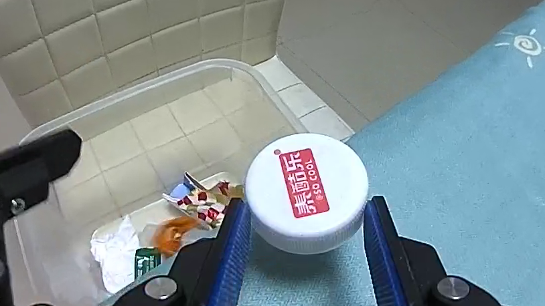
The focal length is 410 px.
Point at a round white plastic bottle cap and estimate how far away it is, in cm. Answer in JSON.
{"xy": [306, 197], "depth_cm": 12.1}
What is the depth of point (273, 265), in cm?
14.8
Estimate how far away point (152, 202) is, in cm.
47.8
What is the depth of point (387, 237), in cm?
9.8
